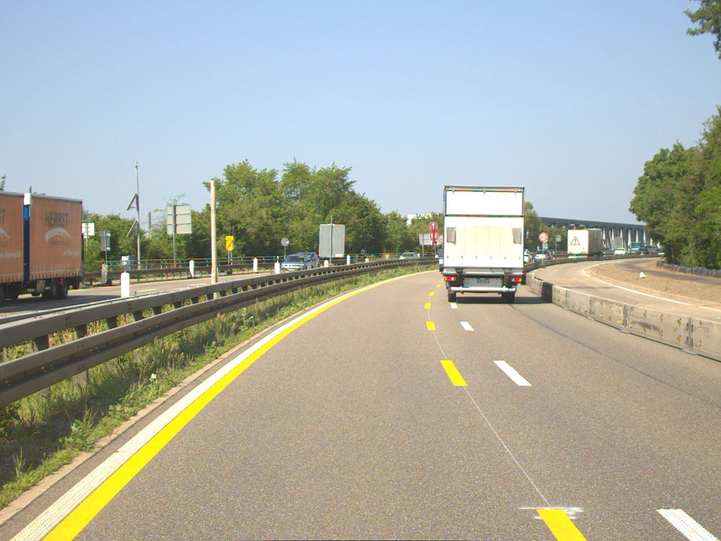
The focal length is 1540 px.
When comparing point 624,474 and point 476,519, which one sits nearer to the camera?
point 476,519

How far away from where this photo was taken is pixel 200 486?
401 inches

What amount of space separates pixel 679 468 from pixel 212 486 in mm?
3426

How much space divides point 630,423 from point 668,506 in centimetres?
467

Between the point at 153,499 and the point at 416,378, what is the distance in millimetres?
9646

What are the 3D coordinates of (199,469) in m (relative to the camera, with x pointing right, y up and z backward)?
(-1.15, -1.41, -11.05)

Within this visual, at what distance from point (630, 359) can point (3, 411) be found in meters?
13.6

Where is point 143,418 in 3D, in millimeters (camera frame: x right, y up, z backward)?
(-1961, -1331, -13959)

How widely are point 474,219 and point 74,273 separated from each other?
22904mm

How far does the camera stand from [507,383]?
18.4 m

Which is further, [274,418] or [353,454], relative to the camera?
[274,418]

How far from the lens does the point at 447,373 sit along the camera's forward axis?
19824 mm

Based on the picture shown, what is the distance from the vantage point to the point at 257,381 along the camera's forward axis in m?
18.7

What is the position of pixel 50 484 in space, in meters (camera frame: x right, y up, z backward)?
(-2.03, -1.39, -10.10)

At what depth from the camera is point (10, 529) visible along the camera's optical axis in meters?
8.55

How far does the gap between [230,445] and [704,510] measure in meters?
4.29

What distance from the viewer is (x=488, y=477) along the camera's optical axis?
10.8m

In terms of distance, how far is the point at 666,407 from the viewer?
15.4 metres

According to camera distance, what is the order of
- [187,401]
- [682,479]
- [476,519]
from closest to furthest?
[476,519], [682,479], [187,401]

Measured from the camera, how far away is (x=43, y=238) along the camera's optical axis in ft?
187

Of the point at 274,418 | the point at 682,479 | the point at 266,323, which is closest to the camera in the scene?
the point at 682,479

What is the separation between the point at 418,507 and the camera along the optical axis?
936 centimetres

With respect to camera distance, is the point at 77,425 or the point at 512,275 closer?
the point at 77,425
